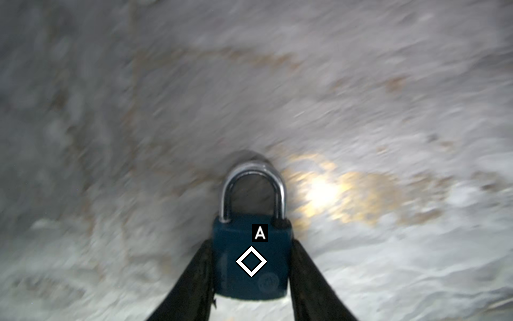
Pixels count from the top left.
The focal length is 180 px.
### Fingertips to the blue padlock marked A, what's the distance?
About 1.1 centimeters.

